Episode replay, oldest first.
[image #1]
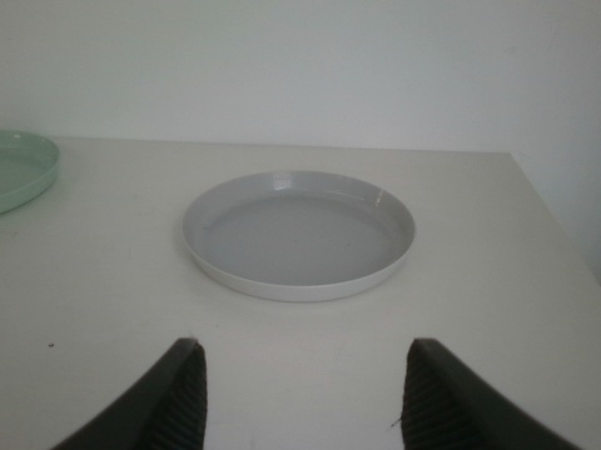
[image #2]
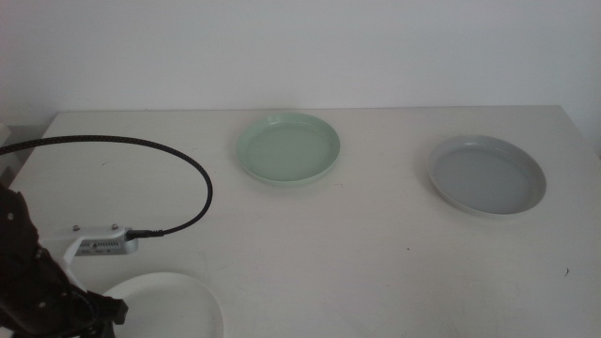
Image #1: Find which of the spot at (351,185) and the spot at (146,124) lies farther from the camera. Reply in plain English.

In terms of distance to the camera, between the spot at (351,185) and the spot at (146,124) the larger belongs to the spot at (146,124).

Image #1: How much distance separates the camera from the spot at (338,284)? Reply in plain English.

Seen from the camera, the spot at (338,284) lies at a depth of 37.9 centimeters.

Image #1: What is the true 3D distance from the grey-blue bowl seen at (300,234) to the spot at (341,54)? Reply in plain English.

The actual distance between the grey-blue bowl seen at (300,234) and the spot at (341,54) is close to 22.6 centimeters.

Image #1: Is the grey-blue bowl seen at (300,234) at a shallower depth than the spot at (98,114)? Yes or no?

Yes.

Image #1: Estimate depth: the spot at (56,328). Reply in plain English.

The image puts the spot at (56,328) at a depth of 36.0 centimeters.

